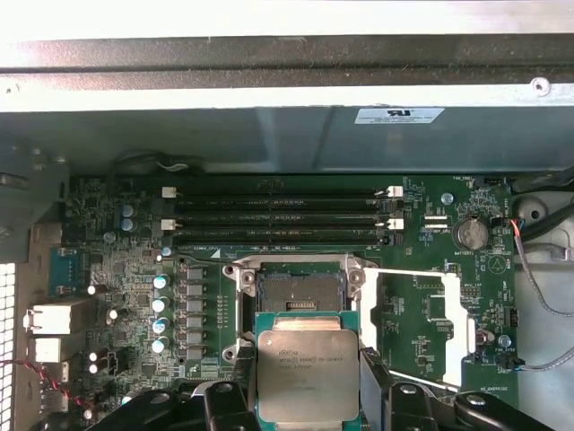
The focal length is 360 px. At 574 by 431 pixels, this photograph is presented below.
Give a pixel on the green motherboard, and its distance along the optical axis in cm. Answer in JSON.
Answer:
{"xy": [116, 269], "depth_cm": 23.6}

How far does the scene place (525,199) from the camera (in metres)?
0.253

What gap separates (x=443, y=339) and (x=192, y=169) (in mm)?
200

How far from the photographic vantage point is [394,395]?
0.101 meters

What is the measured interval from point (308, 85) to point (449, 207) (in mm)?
182

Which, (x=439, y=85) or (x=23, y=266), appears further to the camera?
(x=23, y=266)

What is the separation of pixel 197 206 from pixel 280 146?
0.285 ft

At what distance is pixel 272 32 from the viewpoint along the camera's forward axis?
0.305ft

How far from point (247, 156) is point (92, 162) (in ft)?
0.285

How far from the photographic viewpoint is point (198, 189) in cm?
23.8

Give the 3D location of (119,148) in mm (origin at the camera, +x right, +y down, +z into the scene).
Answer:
(-86, -37, 182)

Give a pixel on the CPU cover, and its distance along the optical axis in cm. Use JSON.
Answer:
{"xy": [454, 314], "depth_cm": 18.5}

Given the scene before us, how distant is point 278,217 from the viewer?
235 mm

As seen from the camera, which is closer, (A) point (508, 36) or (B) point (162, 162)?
(A) point (508, 36)

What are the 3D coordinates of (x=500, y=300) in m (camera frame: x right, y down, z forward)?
(0.142, 0.054, 0.234)

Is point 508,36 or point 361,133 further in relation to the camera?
point 361,133

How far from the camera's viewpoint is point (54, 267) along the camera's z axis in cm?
22.7

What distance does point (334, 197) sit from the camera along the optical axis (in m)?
0.236

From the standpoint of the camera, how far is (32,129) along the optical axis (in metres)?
0.144
